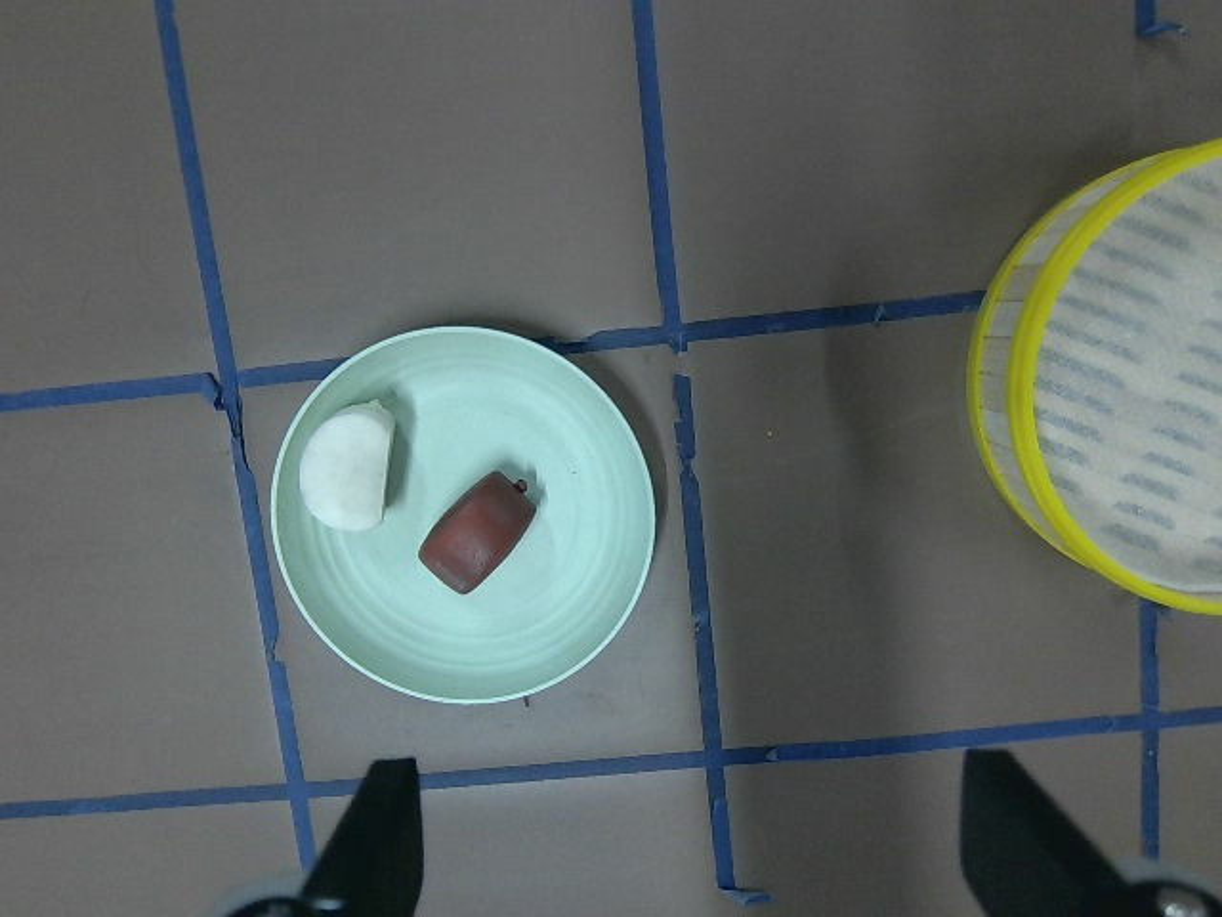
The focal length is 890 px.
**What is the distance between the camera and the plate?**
approx. 479 mm

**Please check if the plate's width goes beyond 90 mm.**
yes

